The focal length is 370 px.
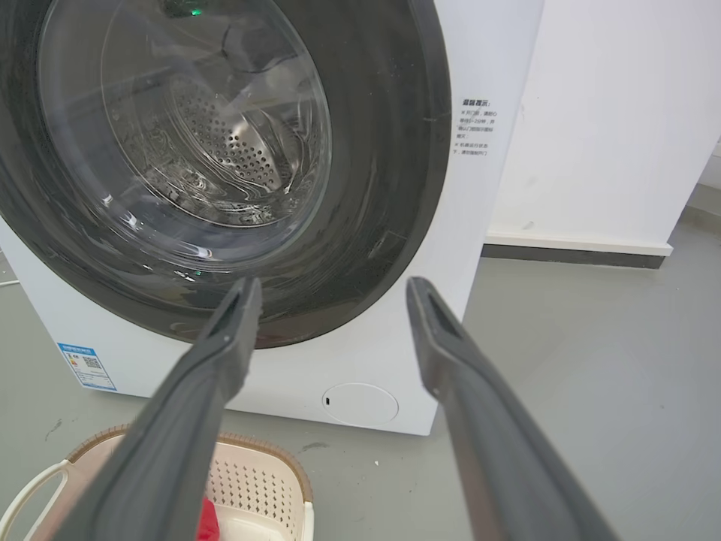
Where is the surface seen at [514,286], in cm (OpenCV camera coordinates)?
(40.2, 4.1, 101.9)

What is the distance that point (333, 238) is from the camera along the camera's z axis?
37.4cm

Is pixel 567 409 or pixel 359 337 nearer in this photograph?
pixel 359 337

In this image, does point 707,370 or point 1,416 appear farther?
point 707,370

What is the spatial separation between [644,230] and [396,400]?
0.900 m

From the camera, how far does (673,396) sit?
74.4 centimetres

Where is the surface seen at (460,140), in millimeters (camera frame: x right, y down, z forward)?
(87, -116, 335)

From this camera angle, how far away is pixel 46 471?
38.0cm

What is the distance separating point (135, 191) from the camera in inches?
16.79

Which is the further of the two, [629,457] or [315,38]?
[629,457]

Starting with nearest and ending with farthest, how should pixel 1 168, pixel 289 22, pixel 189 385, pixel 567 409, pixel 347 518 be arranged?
pixel 189 385 < pixel 289 22 < pixel 1 168 < pixel 347 518 < pixel 567 409

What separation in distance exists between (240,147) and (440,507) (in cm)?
57.0

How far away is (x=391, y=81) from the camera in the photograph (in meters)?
0.274

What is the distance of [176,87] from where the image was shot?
377mm

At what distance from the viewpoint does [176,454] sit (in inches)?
2.57

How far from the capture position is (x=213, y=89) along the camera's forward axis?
37.8 centimetres

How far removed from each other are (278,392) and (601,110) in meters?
0.921

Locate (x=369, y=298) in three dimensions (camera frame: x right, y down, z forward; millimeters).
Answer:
(8, 28, 385)

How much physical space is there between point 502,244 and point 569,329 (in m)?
0.307

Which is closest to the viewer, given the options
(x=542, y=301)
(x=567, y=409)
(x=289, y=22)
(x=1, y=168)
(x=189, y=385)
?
(x=189, y=385)

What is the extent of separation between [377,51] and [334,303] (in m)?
0.240

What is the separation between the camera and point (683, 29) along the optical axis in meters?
0.765

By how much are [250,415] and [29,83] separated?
1.866 ft
